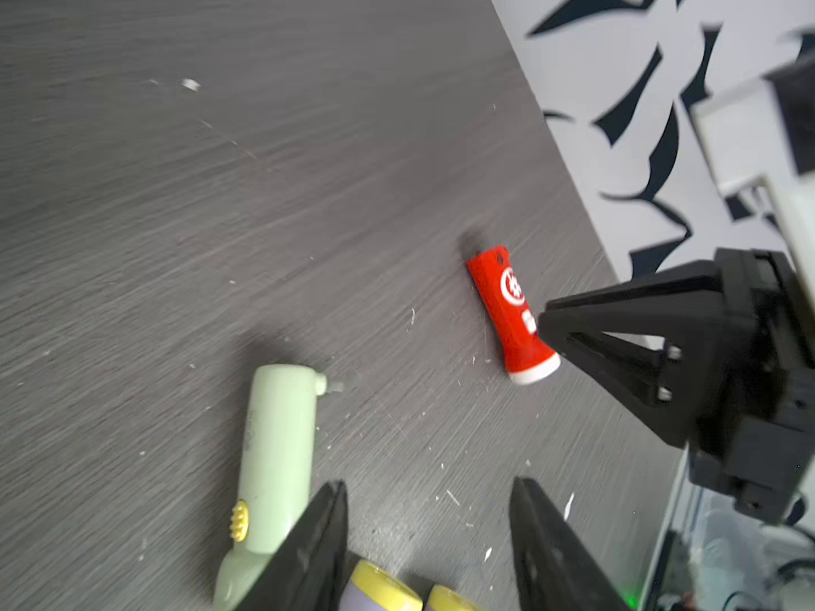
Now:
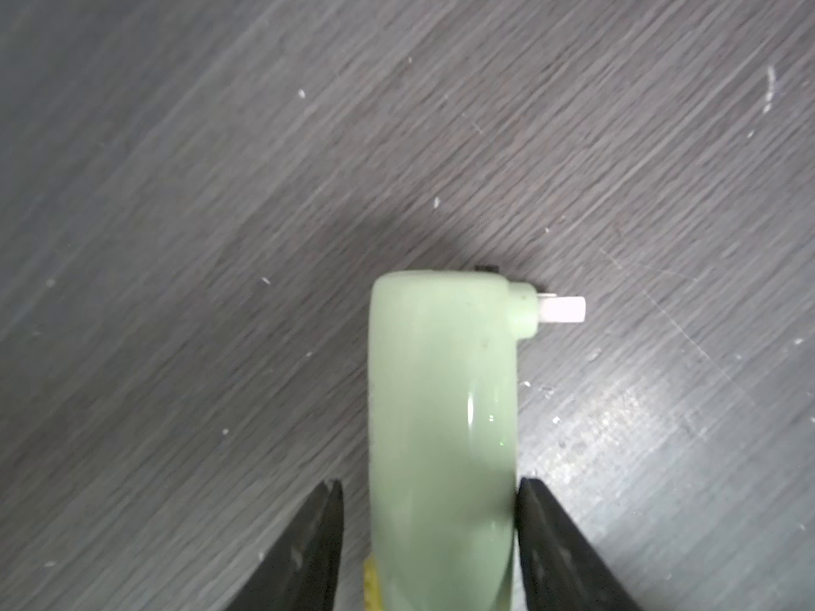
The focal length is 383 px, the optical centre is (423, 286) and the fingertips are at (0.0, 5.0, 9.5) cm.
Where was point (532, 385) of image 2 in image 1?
[320, 429]
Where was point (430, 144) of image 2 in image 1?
[287, 313]
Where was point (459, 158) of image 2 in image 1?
[299, 322]
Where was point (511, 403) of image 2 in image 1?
[312, 435]
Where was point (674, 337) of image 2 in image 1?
[380, 409]
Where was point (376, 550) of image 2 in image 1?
[249, 500]
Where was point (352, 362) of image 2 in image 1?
[232, 413]
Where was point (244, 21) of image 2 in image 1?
[211, 246]
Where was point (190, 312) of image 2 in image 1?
[140, 379]
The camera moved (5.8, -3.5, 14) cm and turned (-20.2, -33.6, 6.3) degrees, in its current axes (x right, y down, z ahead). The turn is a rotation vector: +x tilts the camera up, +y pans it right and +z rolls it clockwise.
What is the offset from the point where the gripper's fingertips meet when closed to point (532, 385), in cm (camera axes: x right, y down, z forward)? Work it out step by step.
In image 1: (320, 429)
Lens distortion: small, but non-square pixels can throw off triangulation
Depth ≈ 11.6 cm
Right of the camera ≈ 3.3 cm
Down from the camera ≈ 2.8 cm
From the fingertips = (right, down, depth) - fingertips = (3.3, 2.8, 11.6) - (0.0, 5.0, 9.5) = (3.3, -2.2, 2.1) cm
Is that point where the fingertips would close? no
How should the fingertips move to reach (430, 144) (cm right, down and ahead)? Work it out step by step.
In image 1: (287, 313)
Lens distortion: small
Without the rotation = (287, 313) rotated by (20.2, 33.6, -6.3) degrees = (516, 175)
Shift in x = 516 - 430 = 86 px
Pixels from centre = 516 - 423 = 93 px
Depth = (focal length × move right - pixels from centre × move ahead) / shift = (383 × 5.8 - 93 × 14) / 86 = (2221.4 - 1302) / 86 = 919.4 / 86 = 10.7 cm
Right of the camera ≈ 0.2 cm
Down from the camera ≈ -3.7 cm
From the fingertips = (right, down, depth) - fingertips = (0.2, -3.7, 10.7) - (0.0, 5.0, 9.5) = (0.2, -8.7, 1.2) cm
Is that point where the fingertips would close? no
